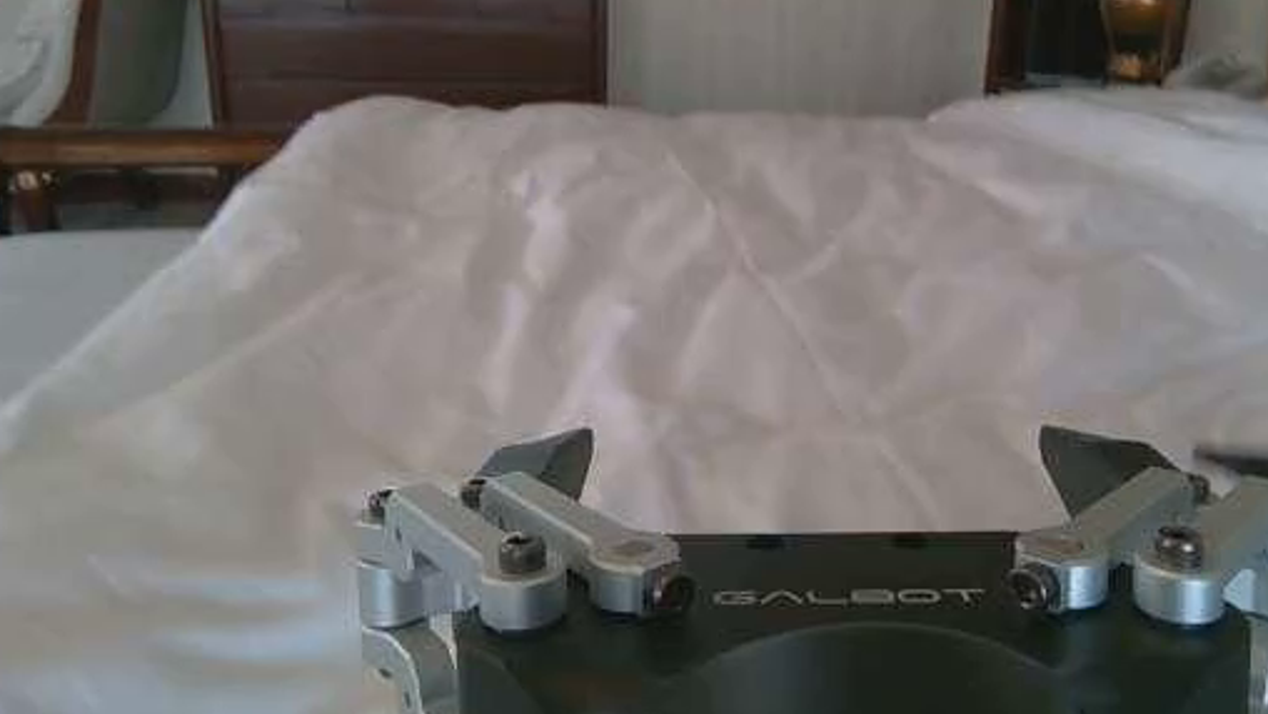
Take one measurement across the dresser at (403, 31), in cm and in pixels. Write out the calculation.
Real size: about 113.5 cm
Endpoints: (205, 31), (605, 31)
Size in pixels = 605 - 205 = 400 px
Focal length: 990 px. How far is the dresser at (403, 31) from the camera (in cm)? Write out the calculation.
Distance from the camera = focal length * real size / size in pixels = 990 * 113.5 / 400 = 280.9 cm
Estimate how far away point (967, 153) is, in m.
1.375
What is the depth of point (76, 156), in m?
1.461
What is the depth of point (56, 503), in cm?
41.1
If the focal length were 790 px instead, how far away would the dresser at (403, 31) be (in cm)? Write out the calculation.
Distance from the camera = focal length * real size / size in pixels = 790 * 113.5 / 400 = 224.2 cm
